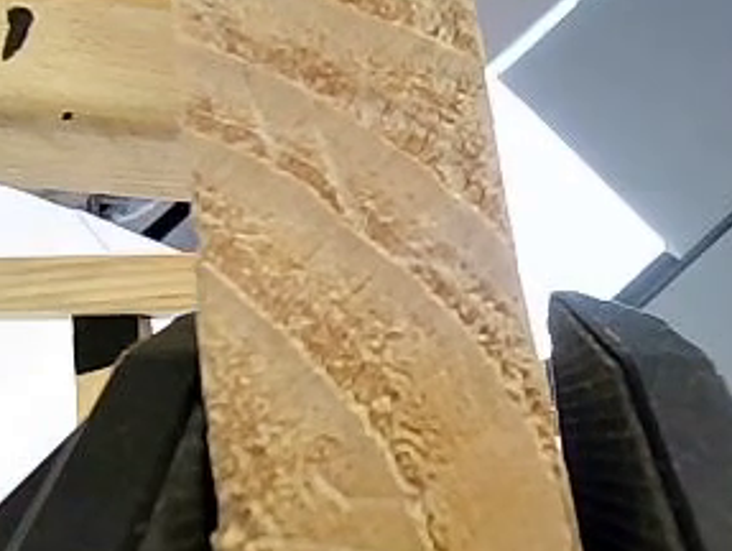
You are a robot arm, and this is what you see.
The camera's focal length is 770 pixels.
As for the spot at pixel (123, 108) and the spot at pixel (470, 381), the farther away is the spot at pixel (123, 108).
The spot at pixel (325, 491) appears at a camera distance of 6 cm.
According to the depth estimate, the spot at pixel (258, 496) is 6 cm from the camera.
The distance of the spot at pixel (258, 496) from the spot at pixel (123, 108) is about 6 cm.
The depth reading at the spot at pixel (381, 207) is 7 cm.
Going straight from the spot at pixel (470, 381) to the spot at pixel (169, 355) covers 3 cm.
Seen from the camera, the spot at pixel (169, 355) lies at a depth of 7 cm.
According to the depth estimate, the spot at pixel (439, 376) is 6 cm from the camera.
